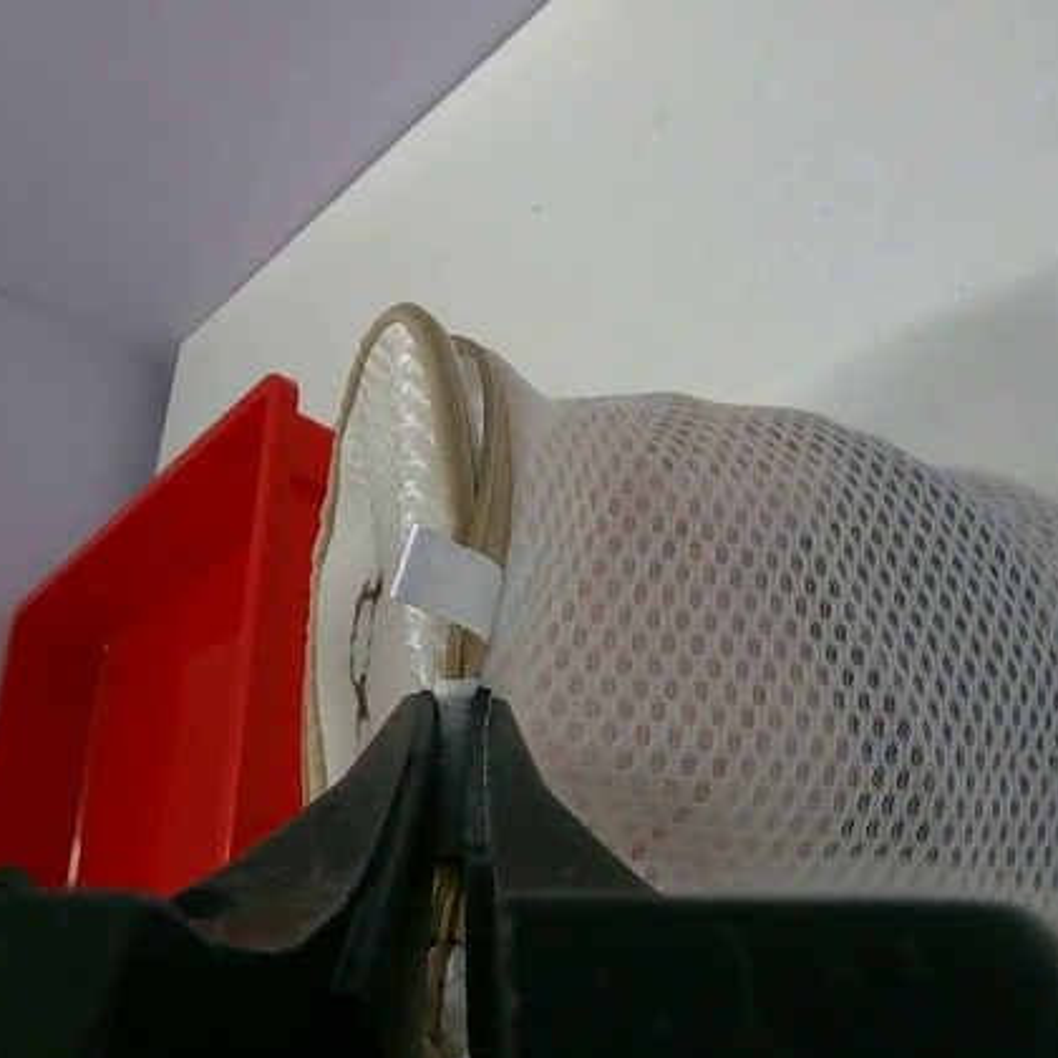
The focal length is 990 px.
The white loop tag — how wide is it in reality in m? A rough figure will do. To grasp the white loop tag, the gripper must open about 0.01 m.
